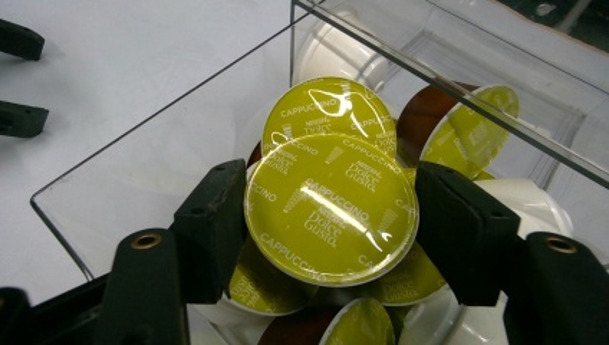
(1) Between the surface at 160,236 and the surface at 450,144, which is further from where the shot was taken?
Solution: The surface at 450,144.
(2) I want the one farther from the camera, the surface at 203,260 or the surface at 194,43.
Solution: The surface at 194,43.
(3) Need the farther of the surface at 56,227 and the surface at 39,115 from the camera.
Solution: The surface at 39,115.
